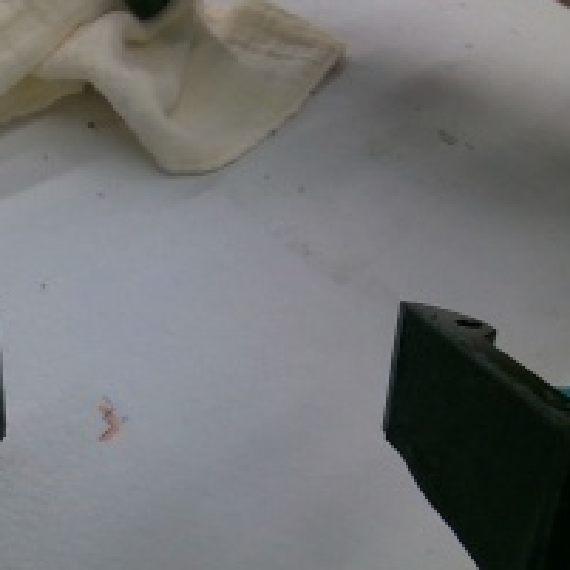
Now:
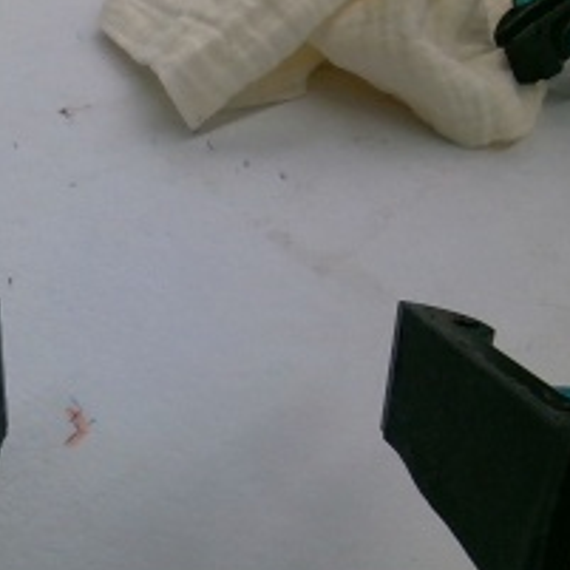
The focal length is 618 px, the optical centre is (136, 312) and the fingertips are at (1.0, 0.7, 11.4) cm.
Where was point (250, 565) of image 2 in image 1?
[273, 555]
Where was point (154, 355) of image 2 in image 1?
[182, 357]
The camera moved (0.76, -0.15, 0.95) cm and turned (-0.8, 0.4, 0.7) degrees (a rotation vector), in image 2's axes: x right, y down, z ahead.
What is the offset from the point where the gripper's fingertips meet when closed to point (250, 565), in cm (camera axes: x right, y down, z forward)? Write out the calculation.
Same point in image 1: (273, 555)
Lens distortion: small
Corrected for the turn = (273, 555) rotated by (0.8, -0.4, -0.7) degrees = (271, 543)
Parallax in y = 543 - 565 = -22 px
Pixels from centre = 543 - 312 = 231 px
Depth = (focal length × move down - pixels from centre × move ahead) / parallax = (618 × (-0.15) - 231 × 0.95) / (-22) = (-92.7 - 219.45) / (-22) = -312.15 / (-22) = 14.2 cm
Right of the camera = (x - centre x) × depth / focal length = (250 - 136) × 14.2 / 618 = 2.6 cm
Down from the camera = (y - centre y) × depth / focal length = (565 - 312) × 14.2 / 618 = 5.8 cm
From the fingertips = (right, down, depth) - fingertips = (2.6, 5.8, 14.2) - (1.0, 0.7, 11.4) = (1.6, 5.1, 2.8) cm
Would closing now pinch that exact spot? no
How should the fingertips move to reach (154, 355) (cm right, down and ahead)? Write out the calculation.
Same point in image 1: (182, 357)
Lens distortion: small
Corrected for the turn = (182, 357) rotated by (0.8, -0.4, -0.7) degrees = (178, 348)
Parallax in x = 178 - 154 = 24 px
Pixels from centre = 178 - 136 = 42 px
Depth = (focal length × move right - pixels from centre × move ahead) / parallax = (618 × 0.76 - 42 × 0.95) / 24 = (469.68 - 39.9) / 24 = 429.78 / 24 = 17.9 cm
Right of the camera = (x - centre x) × depth / focal length = (154 - 136) × 17.9 / 618 = 0.5 cm
Down from the camera = (y - centre y) × depth / focal length = (355 - 312) × 17.9 / 618 = 1.2 cm
From the fingertips = (right, down, depth) - fingertips = (0.5, 1.2, 17.9) - (1.0, 0.7, 11.4) = (-0.5, 0.5, 6.5) cm
Would closing now pinch that exact spot? no
